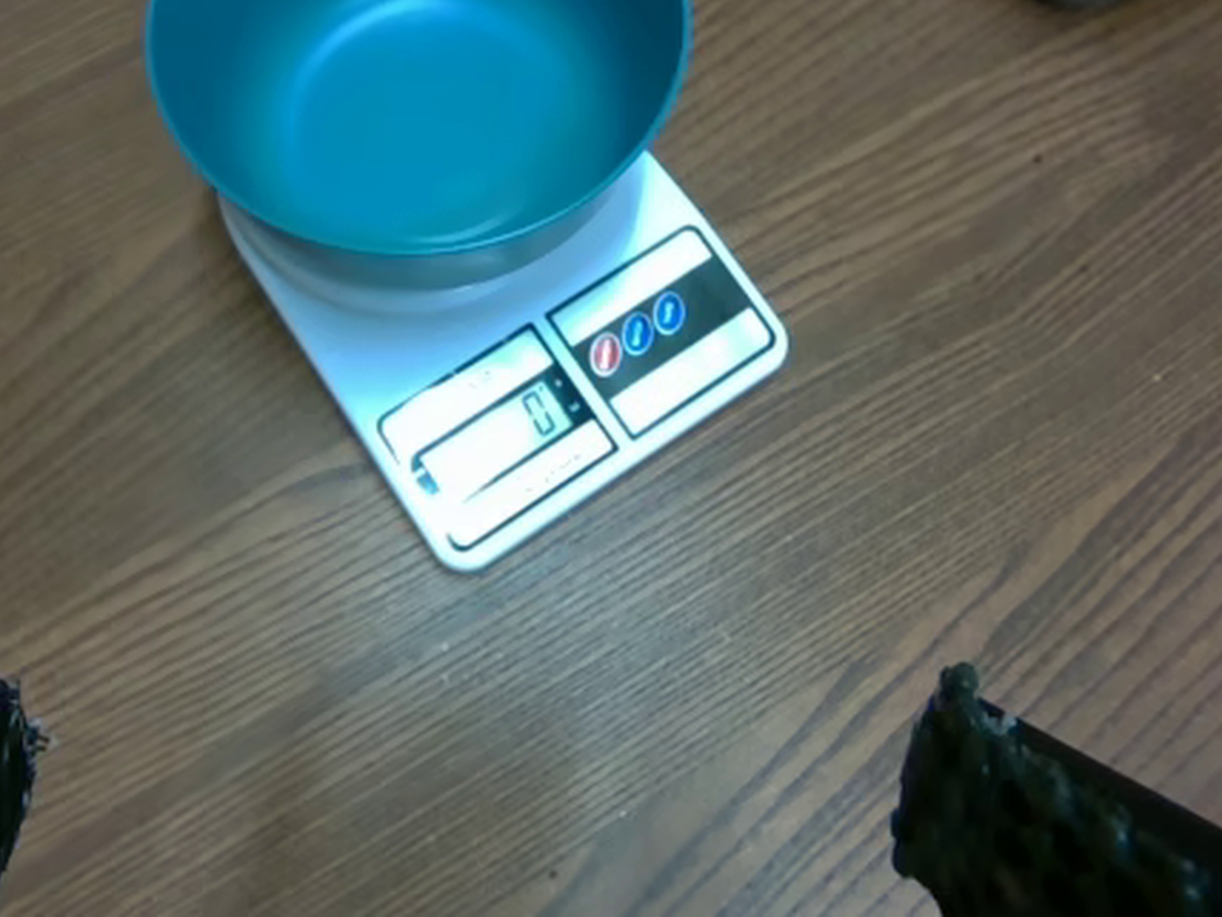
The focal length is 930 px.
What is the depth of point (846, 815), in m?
0.304
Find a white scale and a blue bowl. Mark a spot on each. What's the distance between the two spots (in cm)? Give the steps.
White scale: pixel (518, 384), depth ≈ 33.1 cm
Blue bowl: pixel (415, 41), depth ≈ 34.9 cm
Gap across the image ≈ 13.5 cm
Depth gap = 34.9 - 33.1 = 1.8 cm
Distance = √(gap across the image² + depth gap²) = √(13.5² + 1.8²) = 13.6 cm
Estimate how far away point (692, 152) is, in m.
0.382
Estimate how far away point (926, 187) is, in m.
0.376
